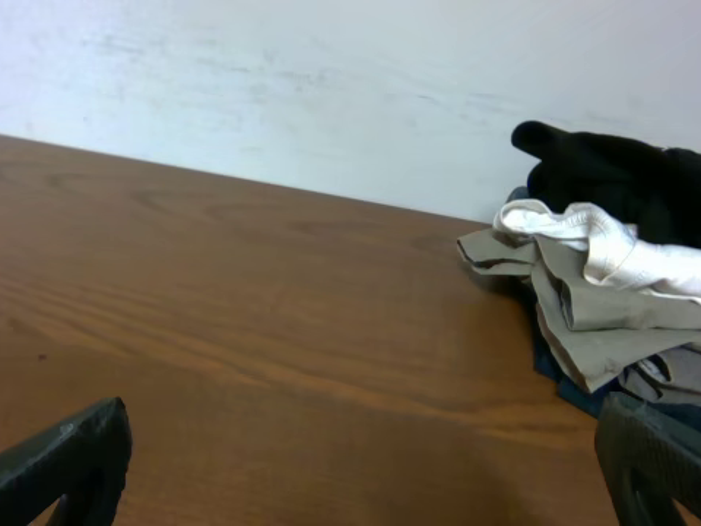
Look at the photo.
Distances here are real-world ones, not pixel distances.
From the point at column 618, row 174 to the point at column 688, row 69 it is 0.242 meters.
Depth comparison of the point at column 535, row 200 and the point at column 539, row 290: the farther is the point at column 535, row 200.
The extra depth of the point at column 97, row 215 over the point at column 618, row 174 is 0.150 meters.
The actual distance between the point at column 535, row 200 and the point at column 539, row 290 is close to 0.099 meters.
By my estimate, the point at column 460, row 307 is 0.441 meters from the camera.
